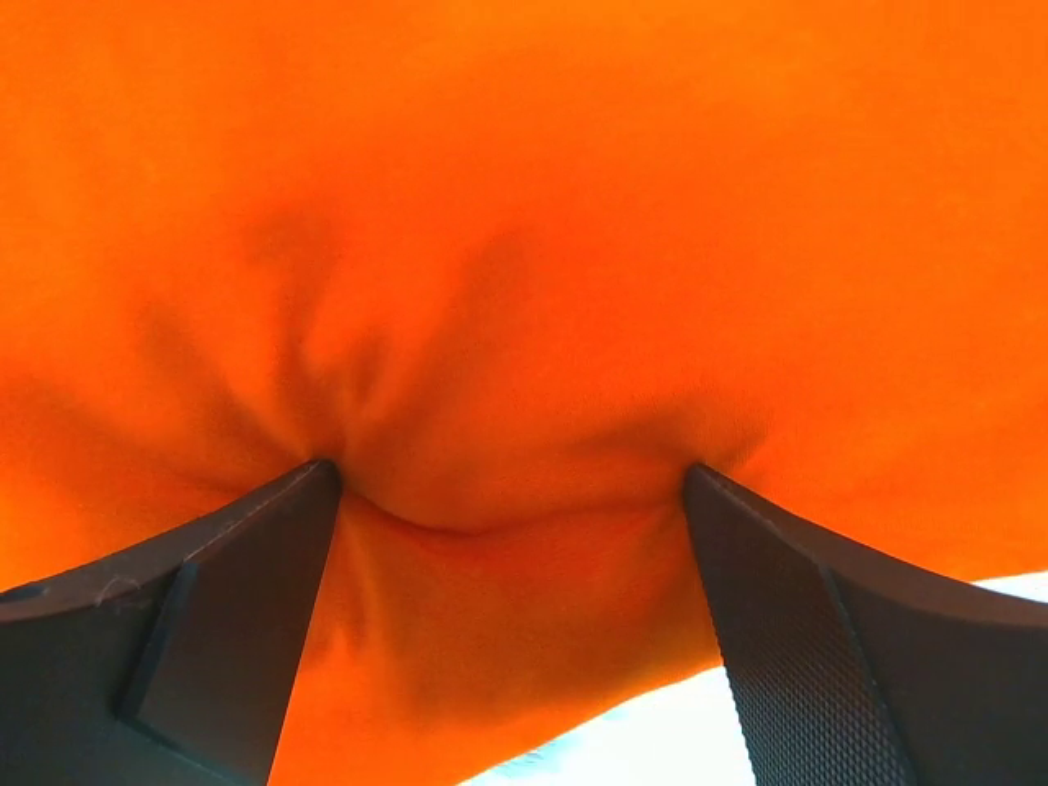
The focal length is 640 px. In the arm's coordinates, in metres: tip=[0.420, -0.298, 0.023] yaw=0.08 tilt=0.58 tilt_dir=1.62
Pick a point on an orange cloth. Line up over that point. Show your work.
Orange cloth: at (518, 261)
Going straight down, the gripper lands at: (505, 476)
Offset right in the image ≈ 0.002 m
Offset up in the image ≈ 0.050 m
Image right, in the arm's axes = (cos(yaw), sin(yaw)) = (cos(0.08), sin(0.08)) = (0.997, 0.080)
Image up, in the arm's axes = (-sin(yaw), cos(yaw)) = (-0.080, 0.997)
Move = offset right · image right + offset up · image up = 0.002 · (0.997, 0.080) + 0.050 · (-0.080, 0.997) = (-0.002, 0.050) m
Goal = tip + move = (0.420, -0.298) + (-0.002, 0.050) = (0.418, -0.248) m
Length of the move = √((-0.002)² + 0.050²) = 0.050 m
Lined up already (within 0.02 m)? 0.050 ≥ 0.02, so no
